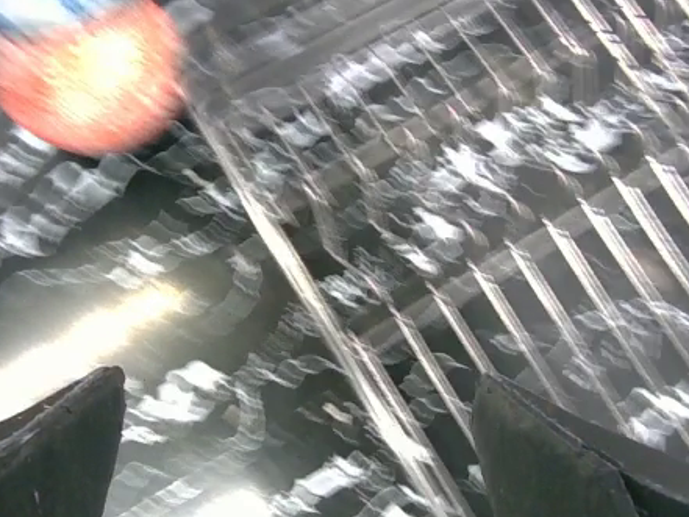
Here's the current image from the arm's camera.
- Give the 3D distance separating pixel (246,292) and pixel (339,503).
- 15.2 cm
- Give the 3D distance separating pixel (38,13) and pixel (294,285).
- 22.2 cm
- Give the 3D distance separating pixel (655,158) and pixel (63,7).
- 40.3 cm
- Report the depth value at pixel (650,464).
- 8.8 cm
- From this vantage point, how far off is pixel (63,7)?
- 26.9 cm
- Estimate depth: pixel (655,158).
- 46.6 cm
